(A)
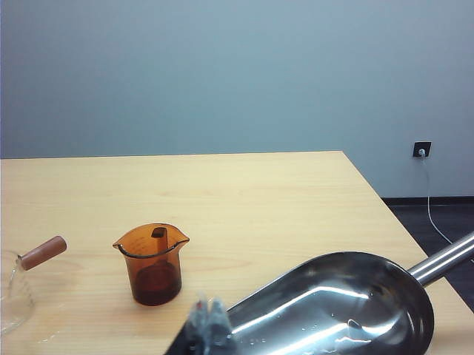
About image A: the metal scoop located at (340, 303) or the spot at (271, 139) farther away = spot at (271, 139)
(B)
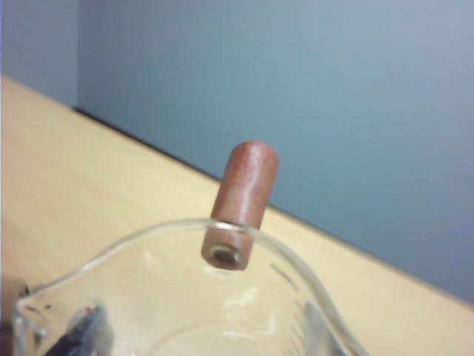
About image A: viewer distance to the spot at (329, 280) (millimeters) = 305
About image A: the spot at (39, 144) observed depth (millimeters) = 1874
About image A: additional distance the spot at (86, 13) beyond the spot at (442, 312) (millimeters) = 1283
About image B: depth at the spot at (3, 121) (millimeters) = 671
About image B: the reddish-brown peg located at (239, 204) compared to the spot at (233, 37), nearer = reddish-brown peg located at (239, 204)
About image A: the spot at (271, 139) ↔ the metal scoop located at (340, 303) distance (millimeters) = 1637
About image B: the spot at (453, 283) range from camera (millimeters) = 523
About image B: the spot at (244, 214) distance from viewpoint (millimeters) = 99
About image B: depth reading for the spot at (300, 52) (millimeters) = 511
